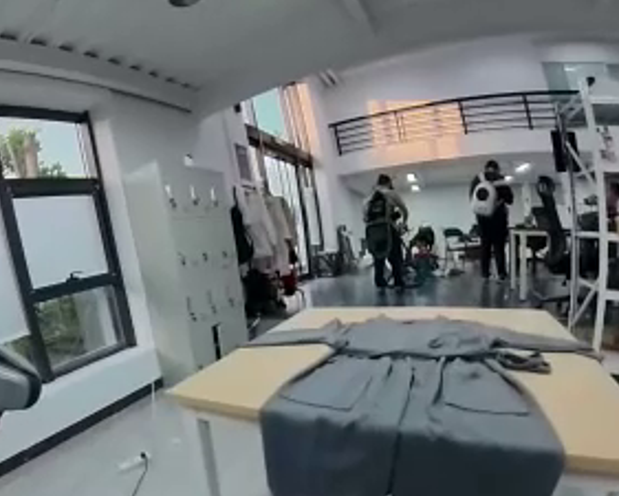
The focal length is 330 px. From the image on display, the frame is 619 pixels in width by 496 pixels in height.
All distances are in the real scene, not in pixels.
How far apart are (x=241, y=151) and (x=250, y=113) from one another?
148.2 cm

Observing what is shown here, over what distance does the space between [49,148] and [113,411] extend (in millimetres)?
2272

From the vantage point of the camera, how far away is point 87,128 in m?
2.60

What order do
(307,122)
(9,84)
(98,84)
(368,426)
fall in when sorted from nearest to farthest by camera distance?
1. (368,426)
2. (9,84)
3. (98,84)
4. (307,122)

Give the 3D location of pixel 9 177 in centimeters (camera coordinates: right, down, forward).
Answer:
(-204.9, -70.9, 186.6)

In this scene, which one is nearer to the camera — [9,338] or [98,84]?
[9,338]

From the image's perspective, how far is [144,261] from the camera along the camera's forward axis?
2532mm

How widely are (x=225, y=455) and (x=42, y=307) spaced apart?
5.859 feet

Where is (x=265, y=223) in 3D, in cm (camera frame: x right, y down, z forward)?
(-49.0, -28.4, 400.5)

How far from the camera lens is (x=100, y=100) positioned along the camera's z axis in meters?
2.57

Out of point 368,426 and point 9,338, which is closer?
point 368,426

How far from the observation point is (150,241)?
249.8 centimetres

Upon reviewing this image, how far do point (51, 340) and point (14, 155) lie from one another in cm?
150.5

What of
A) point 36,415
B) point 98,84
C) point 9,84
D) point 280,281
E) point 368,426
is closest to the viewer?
point 368,426

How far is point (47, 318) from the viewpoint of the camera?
1.95 m

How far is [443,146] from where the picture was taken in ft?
26.42

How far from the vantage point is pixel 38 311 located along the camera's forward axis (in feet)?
6.19

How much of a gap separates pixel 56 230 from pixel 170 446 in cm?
191.6

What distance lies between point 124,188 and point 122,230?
0.36m

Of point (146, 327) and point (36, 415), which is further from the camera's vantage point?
point (146, 327)

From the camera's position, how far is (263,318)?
3.82 m

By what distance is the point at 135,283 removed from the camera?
2.61 m

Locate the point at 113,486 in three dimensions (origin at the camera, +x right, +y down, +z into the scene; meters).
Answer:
(-0.917, 1.178, 1.171)
